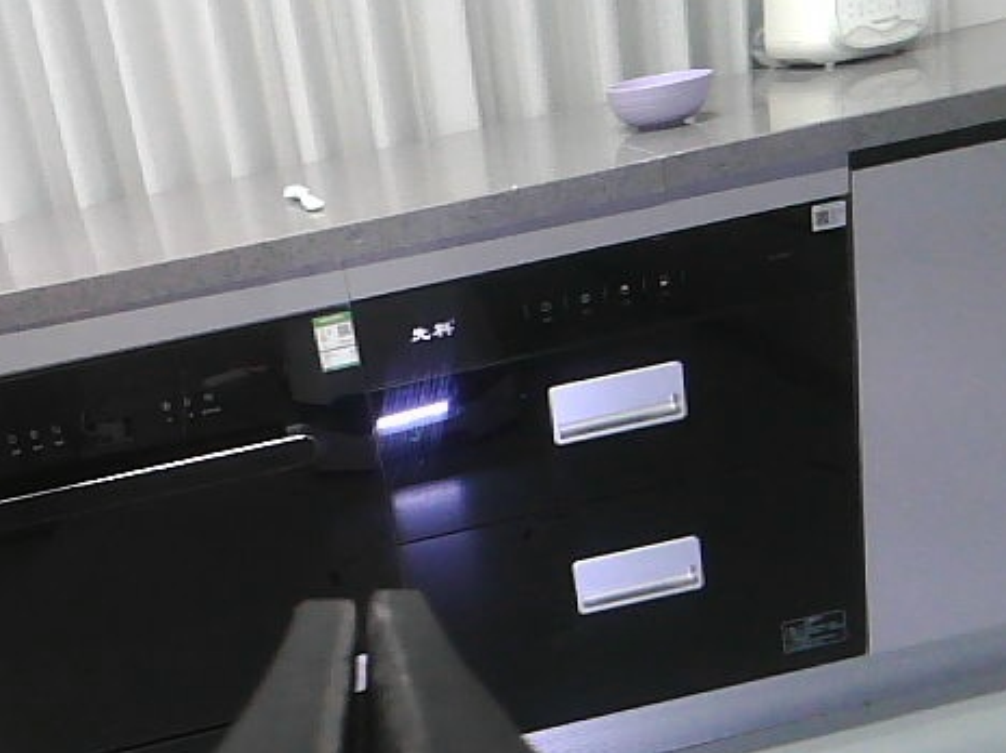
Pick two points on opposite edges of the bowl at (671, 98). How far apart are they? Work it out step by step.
Actual size ≈ 11.2 cm
Opposite edges: (614, 108), (705, 93)
Apparent size = √((705 − 614)² + (108 − 93)²) = 92 px
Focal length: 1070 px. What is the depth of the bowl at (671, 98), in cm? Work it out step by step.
Distance = focal length × actual size / apparent size = 1070 × 11.2 / 92 = 130.3 cm
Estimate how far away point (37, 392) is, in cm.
121.8
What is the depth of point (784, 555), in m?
1.406
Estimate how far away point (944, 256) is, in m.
1.292
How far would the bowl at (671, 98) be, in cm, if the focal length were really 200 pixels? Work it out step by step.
Distance = focal length × actual size / apparent size = 200 × 11.2 / 92 = 24.3 cm
